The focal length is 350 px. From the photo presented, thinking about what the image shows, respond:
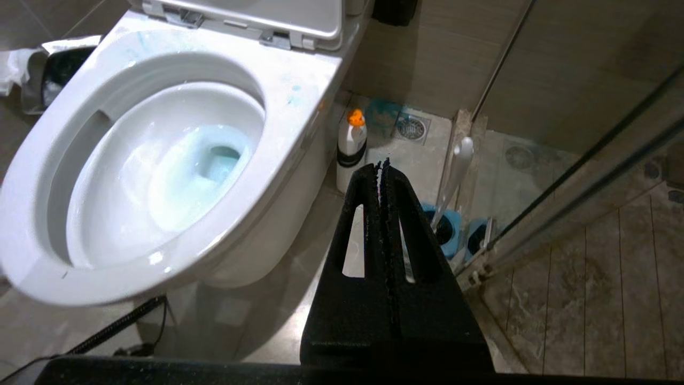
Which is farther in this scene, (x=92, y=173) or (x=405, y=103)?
(x=405, y=103)

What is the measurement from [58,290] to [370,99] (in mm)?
903

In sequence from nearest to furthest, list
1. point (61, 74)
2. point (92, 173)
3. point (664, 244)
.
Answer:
point (92, 173)
point (61, 74)
point (664, 244)

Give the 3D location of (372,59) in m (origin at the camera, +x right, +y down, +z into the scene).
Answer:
(0.081, -0.369, 0.955)

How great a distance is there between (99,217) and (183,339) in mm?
350

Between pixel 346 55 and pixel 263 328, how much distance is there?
1.924 ft

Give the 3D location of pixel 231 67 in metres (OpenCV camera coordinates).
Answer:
(-0.187, -0.210, 0.576)

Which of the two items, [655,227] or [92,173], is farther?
[655,227]

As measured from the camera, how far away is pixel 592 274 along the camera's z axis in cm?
81.0

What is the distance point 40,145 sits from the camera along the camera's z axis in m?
0.48

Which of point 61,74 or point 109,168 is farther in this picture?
point 61,74

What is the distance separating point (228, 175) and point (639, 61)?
0.89 metres

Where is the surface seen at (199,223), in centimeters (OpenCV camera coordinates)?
(-18.0, 3.8, 42.9)

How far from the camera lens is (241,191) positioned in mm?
452

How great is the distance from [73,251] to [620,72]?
1081 millimetres

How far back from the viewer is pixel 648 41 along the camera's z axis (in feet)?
2.26

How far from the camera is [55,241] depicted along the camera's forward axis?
1.476 ft

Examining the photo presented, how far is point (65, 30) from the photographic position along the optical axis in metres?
0.80

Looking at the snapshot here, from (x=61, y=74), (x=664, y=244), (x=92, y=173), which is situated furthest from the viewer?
(x=664, y=244)

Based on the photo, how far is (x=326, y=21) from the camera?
1.703 feet

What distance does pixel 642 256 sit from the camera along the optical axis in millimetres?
836

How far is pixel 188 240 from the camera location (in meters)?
0.41

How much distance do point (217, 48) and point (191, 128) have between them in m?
0.17
